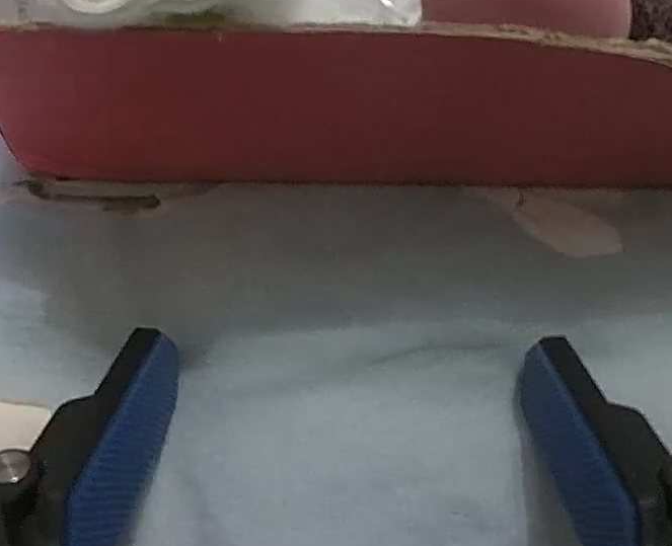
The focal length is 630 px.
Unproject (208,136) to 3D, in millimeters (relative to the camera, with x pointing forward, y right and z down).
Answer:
(115, -25, -26)

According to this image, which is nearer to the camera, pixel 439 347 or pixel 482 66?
pixel 482 66

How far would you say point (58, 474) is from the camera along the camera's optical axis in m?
0.078

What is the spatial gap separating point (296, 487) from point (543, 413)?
0.045m

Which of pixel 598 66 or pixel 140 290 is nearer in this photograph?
pixel 598 66

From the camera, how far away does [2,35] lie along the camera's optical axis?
88 millimetres

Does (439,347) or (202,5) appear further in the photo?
(439,347)

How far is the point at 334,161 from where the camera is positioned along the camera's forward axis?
4.86 inches

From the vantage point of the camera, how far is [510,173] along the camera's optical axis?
5.07 inches

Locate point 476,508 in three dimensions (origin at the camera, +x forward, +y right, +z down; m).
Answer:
(0.103, 0.025, 0.043)

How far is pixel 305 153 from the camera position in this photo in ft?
0.395

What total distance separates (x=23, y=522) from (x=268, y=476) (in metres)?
0.044

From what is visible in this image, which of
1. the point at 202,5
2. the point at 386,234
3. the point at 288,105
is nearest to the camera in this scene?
the point at 202,5

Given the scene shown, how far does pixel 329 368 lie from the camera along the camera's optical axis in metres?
0.114

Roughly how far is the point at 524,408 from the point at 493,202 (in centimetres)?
4.6

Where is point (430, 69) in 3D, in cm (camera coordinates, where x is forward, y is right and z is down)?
(9.8, 1.6, -3.3)

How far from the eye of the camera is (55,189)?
125mm

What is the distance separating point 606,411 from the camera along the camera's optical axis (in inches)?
3.57

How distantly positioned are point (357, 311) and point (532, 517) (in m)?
0.052

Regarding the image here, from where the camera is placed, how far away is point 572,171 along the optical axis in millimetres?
128

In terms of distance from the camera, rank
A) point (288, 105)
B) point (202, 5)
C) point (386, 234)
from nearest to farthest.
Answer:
1. point (202, 5)
2. point (288, 105)
3. point (386, 234)

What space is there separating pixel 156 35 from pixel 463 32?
4.8 cm

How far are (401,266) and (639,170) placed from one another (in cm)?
6.0
